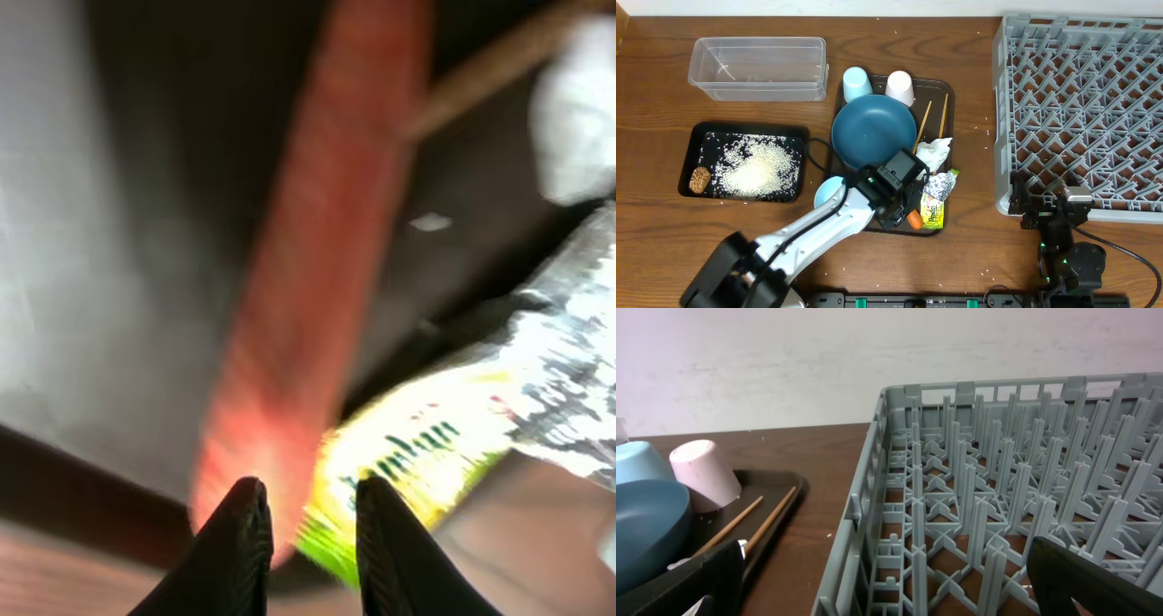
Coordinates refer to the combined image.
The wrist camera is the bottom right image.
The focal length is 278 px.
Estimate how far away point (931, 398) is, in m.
0.509
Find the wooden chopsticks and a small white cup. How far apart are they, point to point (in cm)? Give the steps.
Wooden chopsticks: pixel (770, 518), depth ≈ 35.3 cm
Small white cup: pixel (701, 471), depth ≈ 35.4 cm
Gap in the image plane ≈ 10.7 cm
Depth gap = 35.4 − 35.3 = 0.1 cm
Straight-line distance = √(gap in the image plane² + depth gap²) = √(10.7² + 0.1²) = 10.7 cm
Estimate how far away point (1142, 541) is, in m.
0.287
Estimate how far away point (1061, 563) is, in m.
0.075
